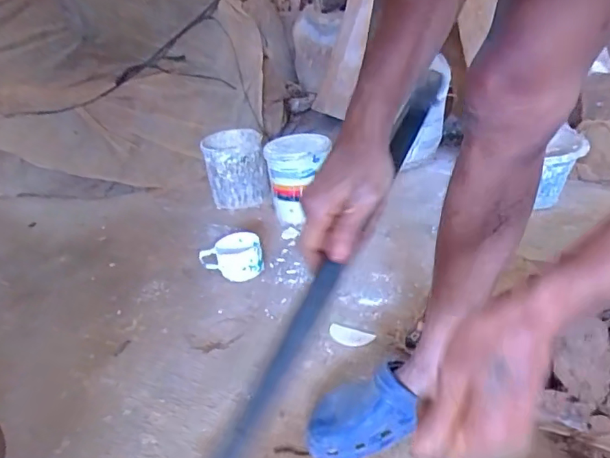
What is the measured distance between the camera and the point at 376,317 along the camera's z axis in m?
0.916

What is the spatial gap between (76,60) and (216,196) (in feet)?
1.553

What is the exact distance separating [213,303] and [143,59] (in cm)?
80.4

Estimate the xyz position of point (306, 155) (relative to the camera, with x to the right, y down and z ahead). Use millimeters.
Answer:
(6, -180, 1229)

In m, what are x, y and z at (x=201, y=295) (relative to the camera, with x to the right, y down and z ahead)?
(-0.218, 0.141, 1.049)

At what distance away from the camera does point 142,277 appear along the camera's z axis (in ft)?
3.698

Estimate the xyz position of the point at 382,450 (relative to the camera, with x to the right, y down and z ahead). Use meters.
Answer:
(0.107, 0.307, 0.664)

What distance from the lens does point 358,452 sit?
655mm

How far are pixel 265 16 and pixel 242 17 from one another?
79.2cm

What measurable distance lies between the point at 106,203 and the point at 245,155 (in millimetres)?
468

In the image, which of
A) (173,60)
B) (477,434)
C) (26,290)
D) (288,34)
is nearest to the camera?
(477,434)

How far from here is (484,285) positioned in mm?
591

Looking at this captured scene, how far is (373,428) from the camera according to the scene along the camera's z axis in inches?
25.72

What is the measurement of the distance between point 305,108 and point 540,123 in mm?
1611

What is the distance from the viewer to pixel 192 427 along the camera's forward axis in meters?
0.748

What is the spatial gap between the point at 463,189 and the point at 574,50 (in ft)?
0.565

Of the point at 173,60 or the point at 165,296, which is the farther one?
the point at 173,60

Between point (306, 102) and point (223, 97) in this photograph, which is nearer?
point (223, 97)

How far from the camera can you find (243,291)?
104.8 centimetres

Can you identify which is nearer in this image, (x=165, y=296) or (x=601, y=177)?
(x=165, y=296)

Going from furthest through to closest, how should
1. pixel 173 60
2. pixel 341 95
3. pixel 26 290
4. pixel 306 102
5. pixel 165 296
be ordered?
pixel 306 102 → pixel 341 95 → pixel 173 60 → pixel 26 290 → pixel 165 296

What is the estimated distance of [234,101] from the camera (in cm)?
164.2

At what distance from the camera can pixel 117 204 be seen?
4.923ft
